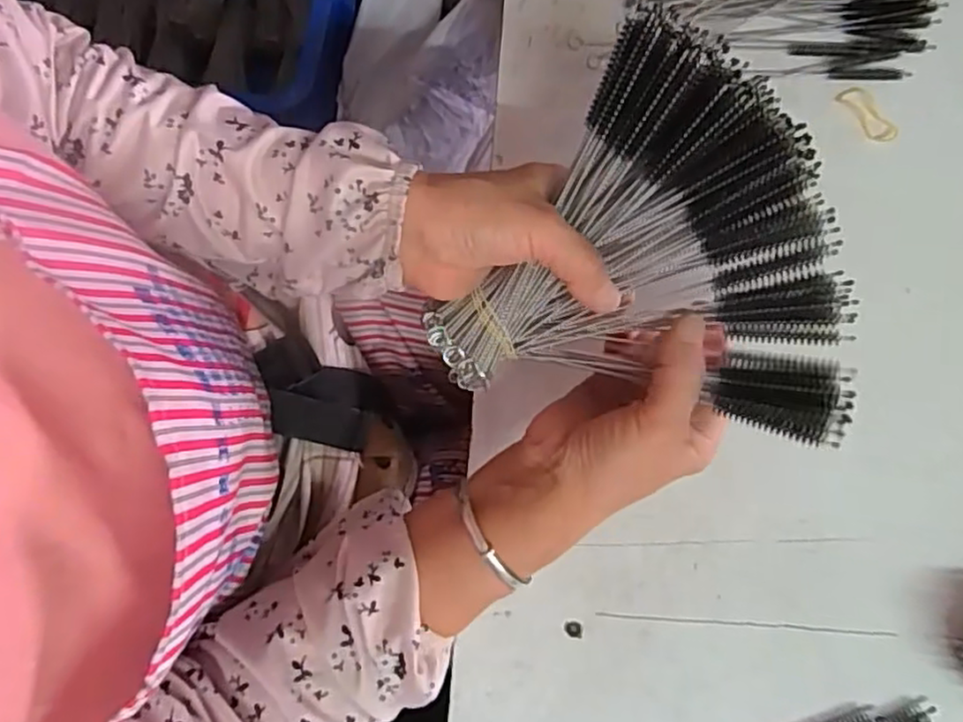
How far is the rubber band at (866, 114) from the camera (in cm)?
45.3
